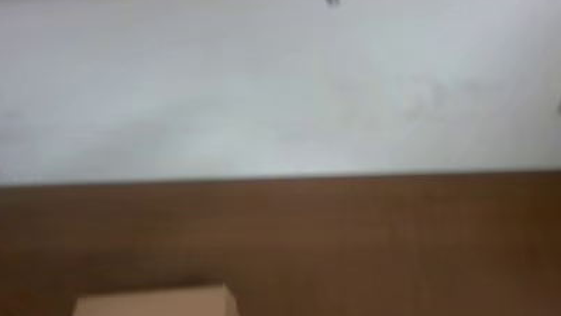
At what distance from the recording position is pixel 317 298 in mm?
660

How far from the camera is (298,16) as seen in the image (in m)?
0.607

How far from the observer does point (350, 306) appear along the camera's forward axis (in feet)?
2.108

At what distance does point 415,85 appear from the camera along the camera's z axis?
0.669m

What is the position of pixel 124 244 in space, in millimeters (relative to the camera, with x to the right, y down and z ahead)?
(-259, 146, 773)

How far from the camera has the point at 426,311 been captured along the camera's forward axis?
62.4 centimetres

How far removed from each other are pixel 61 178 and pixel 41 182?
0.045 meters

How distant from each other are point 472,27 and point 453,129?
180 millimetres

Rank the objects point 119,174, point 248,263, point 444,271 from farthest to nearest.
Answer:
point 119,174, point 248,263, point 444,271

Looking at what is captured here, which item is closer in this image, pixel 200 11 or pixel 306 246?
pixel 200 11

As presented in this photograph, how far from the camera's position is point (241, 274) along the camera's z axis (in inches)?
27.71

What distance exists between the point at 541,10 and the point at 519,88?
12.3cm

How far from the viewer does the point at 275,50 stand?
0.647 metres

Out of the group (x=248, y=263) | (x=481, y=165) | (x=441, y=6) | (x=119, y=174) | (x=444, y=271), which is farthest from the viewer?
(x=119, y=174)

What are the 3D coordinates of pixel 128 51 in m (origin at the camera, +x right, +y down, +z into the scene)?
(-0.212, -0.149, 0.669)

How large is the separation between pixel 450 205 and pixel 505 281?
15.3 cm

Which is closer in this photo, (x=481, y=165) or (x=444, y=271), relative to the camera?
(x=444, y=271)

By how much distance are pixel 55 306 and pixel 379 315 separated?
1.614ft

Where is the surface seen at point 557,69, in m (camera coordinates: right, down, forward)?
(0.392, -0.125, 0.629)

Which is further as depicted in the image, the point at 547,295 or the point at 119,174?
the point at 119,174

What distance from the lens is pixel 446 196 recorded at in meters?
0.759

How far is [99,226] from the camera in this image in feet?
2.648

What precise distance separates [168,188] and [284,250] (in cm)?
26.2
